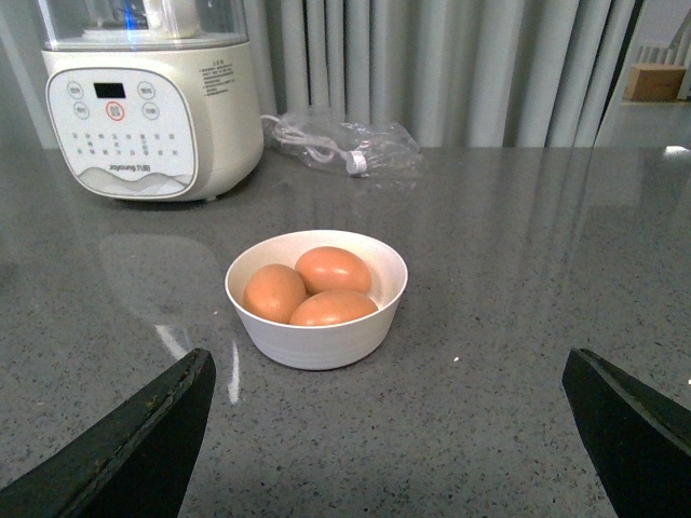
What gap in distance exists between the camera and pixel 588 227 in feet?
1.450

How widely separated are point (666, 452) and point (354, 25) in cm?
66.6

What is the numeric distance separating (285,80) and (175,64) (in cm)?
28.9

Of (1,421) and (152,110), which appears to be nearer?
(1,421)

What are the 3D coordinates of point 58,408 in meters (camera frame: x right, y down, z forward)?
(-0.167, 0.084, 0.247)

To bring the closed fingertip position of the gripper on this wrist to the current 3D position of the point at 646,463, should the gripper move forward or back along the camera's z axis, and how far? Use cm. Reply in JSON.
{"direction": "back", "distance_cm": 2.5}

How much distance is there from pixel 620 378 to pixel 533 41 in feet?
2.319

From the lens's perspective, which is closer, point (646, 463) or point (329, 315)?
point (646, 463)

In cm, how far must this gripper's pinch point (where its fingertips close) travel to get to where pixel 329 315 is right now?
15.1

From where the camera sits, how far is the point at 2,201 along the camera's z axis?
530 mm

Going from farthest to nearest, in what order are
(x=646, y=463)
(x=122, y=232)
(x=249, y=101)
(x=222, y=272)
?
(x=249, y=101) > (x=122, y=232) > (x=222, y=272) > (x=646, y=463)

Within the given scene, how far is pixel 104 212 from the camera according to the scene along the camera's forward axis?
0.493 metres

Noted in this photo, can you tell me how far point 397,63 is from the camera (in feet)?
2.171

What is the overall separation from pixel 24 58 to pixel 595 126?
0.893m

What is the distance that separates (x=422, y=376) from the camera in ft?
0.871

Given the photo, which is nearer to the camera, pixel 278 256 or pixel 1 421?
pixel 1 421

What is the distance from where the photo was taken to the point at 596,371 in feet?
0.287

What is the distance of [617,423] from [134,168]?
47.8 cm

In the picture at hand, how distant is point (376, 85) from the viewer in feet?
2.193

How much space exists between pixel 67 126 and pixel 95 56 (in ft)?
0.265

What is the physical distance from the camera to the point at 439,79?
26.03 inches

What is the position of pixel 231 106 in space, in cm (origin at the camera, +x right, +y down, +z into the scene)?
(-12.5, -17.2, 46.5)

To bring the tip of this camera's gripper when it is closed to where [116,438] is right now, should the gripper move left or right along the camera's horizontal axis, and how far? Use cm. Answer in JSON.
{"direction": "left", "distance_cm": 4.6}

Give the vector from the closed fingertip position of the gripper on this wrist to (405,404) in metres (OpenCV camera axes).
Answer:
(0.026, 0.058, 0.146)

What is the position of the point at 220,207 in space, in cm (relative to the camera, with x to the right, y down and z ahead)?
(-14.6, -6.6, 49.7)

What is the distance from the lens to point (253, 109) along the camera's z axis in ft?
1.724

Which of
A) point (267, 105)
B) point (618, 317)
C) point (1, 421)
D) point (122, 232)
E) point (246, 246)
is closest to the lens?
point (1, 421)
